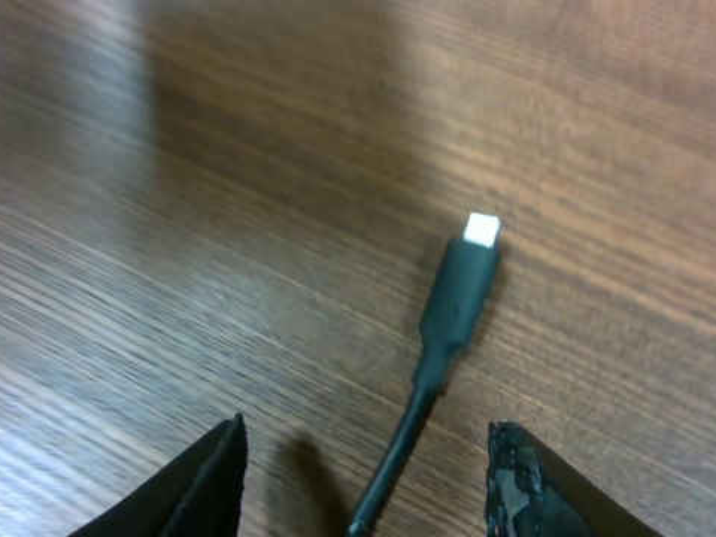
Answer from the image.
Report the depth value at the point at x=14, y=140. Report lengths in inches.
5.3 in
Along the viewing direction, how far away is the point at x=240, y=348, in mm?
116 mm
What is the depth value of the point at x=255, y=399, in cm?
11.3 cm
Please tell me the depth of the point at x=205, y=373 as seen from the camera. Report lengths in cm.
11.5 cm
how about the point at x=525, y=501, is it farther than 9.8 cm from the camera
no
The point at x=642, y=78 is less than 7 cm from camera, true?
no
